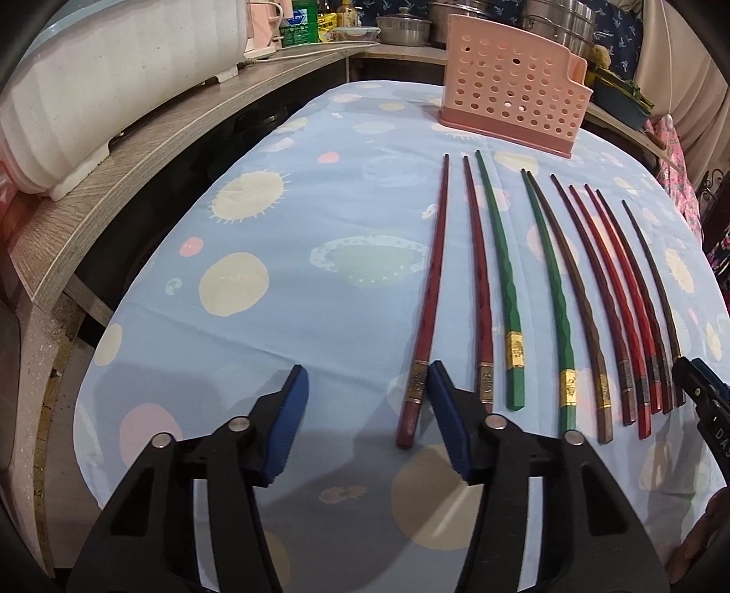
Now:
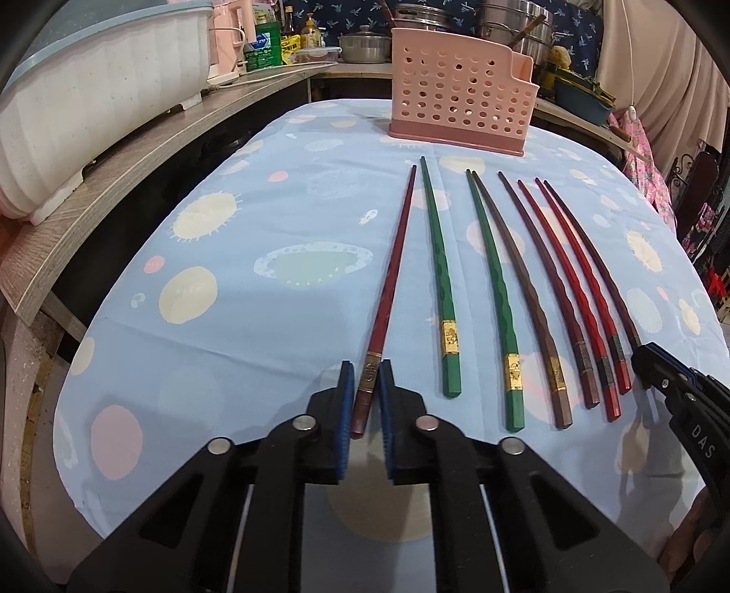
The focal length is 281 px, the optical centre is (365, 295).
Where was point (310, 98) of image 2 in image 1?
[348, 78]
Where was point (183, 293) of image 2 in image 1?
[227, 282]
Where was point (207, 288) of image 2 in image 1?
[256, 278]
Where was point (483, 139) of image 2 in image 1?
[535, 137]
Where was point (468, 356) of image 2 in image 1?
[530, 370]
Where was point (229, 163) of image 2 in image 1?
[272, 140]
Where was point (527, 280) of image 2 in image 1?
[582, 293]
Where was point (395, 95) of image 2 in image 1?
[449, 83]
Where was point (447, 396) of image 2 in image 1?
[511, 408]
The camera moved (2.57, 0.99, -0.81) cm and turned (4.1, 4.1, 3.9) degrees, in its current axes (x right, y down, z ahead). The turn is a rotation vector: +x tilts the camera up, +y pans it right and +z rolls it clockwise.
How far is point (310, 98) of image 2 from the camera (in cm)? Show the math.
Same point in image 1: (348, 78)
Lens distortion: too large to triangulate
Depth ≈ 62.8 cm
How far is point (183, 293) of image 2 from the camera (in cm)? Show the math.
Same point in image 1: (227, 282)
Lens distortion: too large to triangulate
Depth ≈ 15.7 cm
